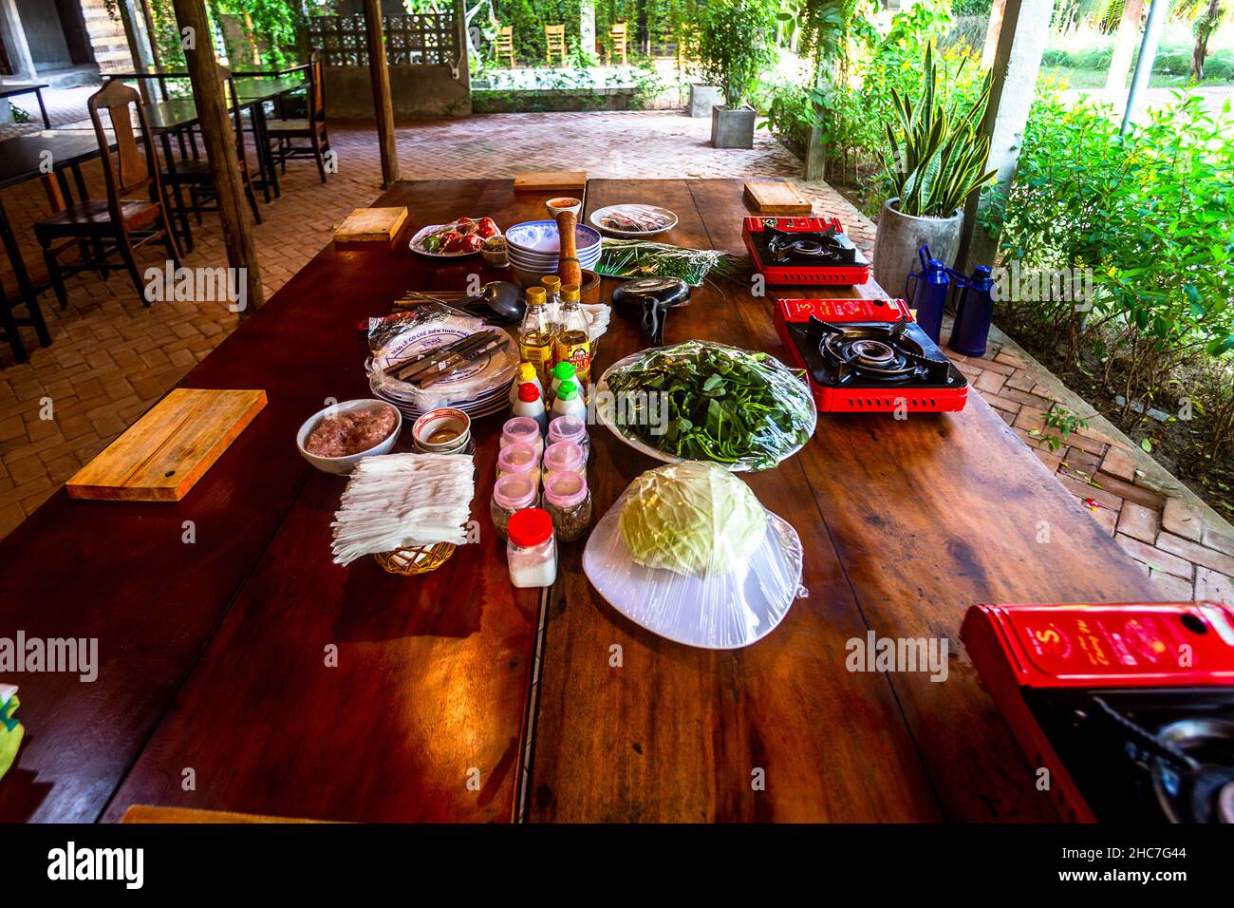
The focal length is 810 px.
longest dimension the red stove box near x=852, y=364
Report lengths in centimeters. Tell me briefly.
About 36cm, I think.
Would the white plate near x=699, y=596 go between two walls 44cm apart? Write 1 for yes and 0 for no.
1
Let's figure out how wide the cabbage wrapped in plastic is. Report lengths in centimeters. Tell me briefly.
18cm, roughly.
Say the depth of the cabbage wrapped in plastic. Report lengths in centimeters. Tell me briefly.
100cm from the camera.
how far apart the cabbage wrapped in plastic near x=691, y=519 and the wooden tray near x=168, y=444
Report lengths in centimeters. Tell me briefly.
Around 83cm.
